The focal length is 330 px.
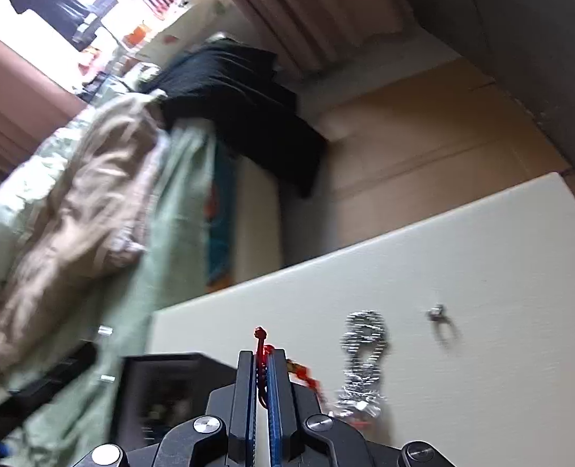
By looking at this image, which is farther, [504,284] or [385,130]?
[385,130]

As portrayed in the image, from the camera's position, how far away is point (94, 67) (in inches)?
75.84

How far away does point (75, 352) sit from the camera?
0.540 feet

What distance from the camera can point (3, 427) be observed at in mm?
87

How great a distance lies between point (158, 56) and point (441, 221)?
1647mm

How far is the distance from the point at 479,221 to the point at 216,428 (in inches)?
8.81

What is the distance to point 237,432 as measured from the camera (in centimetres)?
7.1

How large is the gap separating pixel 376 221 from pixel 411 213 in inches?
3.82

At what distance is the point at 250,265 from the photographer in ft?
2.092

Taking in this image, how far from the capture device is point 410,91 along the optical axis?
1.051 m

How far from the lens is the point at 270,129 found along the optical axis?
2.920ft

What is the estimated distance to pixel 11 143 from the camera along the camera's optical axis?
4.899 ft

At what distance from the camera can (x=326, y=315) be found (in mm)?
243

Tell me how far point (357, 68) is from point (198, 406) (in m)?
1.478

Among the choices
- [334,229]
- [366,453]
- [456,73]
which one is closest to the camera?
[366,453]

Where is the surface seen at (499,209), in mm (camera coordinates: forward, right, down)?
(207, 159, -23)

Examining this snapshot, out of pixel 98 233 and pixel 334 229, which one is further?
pixel 334 229

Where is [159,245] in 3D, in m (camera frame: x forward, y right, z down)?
(0.462, -0.191, 0.016)

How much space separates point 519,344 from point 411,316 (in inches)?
3.10

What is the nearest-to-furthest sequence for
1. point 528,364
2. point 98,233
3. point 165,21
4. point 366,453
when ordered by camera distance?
point 366,453 → point 528,364 → point 98,233 → point 165,21

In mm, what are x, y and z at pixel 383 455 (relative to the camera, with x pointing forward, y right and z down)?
(65, 26, 54)

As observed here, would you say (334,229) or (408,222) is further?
(334,229)

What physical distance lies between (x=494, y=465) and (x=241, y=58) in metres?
1.163
